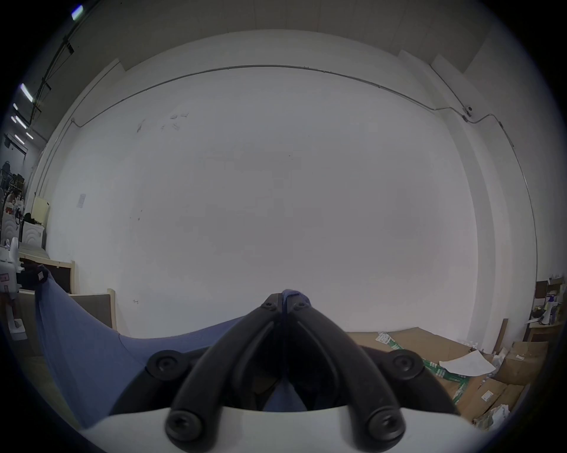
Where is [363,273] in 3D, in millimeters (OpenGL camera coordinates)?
(424, -246, -796)

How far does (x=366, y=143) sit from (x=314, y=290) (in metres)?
0.99

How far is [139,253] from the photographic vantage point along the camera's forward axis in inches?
32.22

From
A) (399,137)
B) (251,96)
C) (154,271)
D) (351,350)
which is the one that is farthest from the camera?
(251,96)

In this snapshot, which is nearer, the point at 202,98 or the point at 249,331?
the point at 249,331

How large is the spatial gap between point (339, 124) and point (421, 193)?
74.9 centimetres

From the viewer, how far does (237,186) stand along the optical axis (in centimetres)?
91.0

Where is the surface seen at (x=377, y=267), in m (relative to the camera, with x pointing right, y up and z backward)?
(0.511, -0.218, -0.799)

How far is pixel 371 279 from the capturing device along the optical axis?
78.8cm

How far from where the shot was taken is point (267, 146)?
0.97 m

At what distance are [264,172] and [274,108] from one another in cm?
58.8

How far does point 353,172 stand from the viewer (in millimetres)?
916

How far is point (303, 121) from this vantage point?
101.4cm

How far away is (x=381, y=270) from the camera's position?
79.5 centimetres

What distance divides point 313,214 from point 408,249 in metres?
0.62

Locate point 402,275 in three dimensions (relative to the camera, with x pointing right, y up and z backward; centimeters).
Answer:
(68.7, -28.1, -78.3)

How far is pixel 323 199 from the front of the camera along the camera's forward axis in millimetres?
883

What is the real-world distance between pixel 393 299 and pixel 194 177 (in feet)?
4.56

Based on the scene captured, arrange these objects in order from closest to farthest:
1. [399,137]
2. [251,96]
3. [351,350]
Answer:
1. [351,350]
2. [399,137]
3. [251,96]

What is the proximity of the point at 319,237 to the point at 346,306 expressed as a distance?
389mm

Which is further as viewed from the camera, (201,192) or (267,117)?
(267,117)

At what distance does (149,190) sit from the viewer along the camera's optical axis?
912mm

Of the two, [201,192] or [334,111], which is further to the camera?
[334,111]
